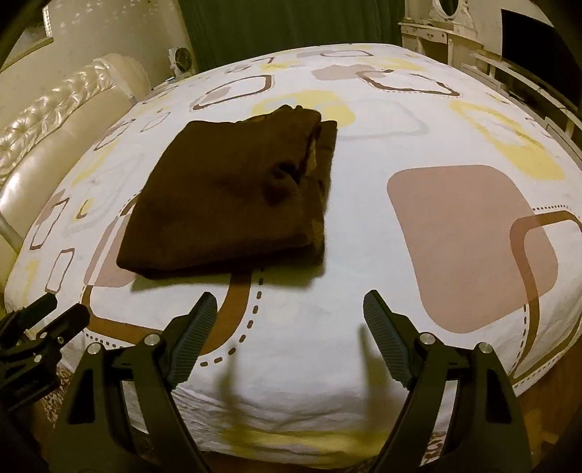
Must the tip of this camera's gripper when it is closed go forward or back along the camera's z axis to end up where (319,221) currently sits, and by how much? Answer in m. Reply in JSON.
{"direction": "forward", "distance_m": 0.025}

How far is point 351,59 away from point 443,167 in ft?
2.35

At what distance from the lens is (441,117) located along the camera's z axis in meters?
0.27

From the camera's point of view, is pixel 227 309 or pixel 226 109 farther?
pixel 226 109

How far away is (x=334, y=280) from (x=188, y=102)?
0.76 metres

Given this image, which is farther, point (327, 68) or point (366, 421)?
point (327, 68)

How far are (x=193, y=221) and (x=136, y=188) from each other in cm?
23.9

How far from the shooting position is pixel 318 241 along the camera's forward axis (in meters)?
0.15

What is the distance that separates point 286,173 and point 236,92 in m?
0.53

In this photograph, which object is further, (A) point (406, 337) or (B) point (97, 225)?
(B) point (97, 225)

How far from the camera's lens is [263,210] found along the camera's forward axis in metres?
0.16

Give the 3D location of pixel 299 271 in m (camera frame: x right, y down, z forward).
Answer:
(0.006, 0.027, 0.165)

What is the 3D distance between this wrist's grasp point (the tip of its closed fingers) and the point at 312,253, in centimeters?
3.6

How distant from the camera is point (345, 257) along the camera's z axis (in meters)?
0.17

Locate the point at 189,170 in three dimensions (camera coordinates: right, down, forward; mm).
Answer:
(-98, -63, 196)

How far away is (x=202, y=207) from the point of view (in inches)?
6.77

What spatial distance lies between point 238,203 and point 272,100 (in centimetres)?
35.2

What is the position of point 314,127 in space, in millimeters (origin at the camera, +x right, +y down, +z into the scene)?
(25, -113, 216)

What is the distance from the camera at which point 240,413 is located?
107 millimetres

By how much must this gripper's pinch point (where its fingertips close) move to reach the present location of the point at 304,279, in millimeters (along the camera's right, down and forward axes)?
(9, -4, 31)

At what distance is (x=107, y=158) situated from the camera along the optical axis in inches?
20.36

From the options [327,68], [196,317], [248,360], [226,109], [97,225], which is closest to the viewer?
[196,317]

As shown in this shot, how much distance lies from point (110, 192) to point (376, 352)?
0.50 m

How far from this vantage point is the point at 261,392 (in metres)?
0.12

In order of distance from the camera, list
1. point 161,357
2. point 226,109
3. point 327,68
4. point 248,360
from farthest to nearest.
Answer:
1. point 327,68
2. point 226,109
3. point 248,360
4. point 161,357

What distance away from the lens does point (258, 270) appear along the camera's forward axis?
0.17 m

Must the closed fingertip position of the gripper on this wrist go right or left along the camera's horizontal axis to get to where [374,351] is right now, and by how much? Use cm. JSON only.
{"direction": "right", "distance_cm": 5.0}
